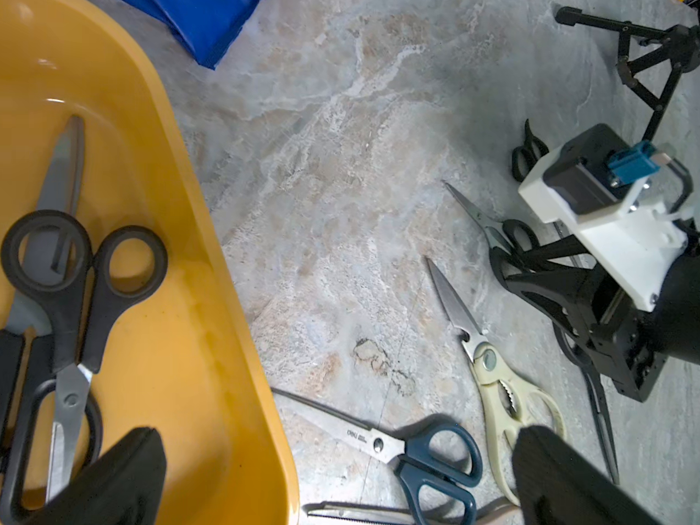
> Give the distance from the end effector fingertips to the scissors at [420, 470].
Roughly 0.186 metres.
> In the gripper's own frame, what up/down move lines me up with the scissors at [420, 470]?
Down 0.153 metres.
